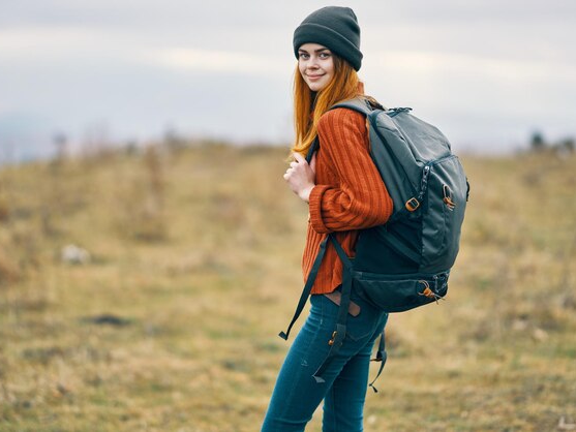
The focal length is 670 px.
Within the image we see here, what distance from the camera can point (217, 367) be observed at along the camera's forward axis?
18.7 ft

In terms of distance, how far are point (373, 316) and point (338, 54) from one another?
3.25 feet

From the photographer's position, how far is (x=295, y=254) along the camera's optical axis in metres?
10.1

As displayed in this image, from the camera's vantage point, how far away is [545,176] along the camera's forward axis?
46.3ft

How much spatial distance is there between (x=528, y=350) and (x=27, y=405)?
12.8 feet

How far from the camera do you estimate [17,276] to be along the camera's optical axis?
767 cm

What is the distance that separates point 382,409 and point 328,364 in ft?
8.26

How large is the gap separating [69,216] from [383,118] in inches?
401

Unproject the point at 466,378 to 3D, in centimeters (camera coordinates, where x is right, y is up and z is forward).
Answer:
(138, -125, 512)

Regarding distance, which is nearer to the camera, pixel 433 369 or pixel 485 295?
pixel 433 369

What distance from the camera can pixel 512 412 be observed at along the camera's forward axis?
430 cm

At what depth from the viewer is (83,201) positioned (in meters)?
12.5

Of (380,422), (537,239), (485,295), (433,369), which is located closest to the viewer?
(380,422)

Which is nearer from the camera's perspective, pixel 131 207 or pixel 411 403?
pixel 411 403

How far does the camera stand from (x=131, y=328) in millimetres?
6615

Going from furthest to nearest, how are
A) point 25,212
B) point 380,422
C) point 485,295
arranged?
point 25,212 → point 485,295 → point 380,422

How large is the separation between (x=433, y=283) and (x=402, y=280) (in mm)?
127

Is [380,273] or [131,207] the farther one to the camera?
[131,207]

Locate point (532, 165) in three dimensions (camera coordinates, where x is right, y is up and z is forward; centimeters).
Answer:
(543, 112, 1478)

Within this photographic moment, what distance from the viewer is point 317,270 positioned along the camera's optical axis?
2.43 metres

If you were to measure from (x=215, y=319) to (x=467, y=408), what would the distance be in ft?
10.7

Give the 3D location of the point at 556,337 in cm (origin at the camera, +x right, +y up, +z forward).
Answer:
(230, -104, 568)

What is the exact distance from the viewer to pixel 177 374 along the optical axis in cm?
544
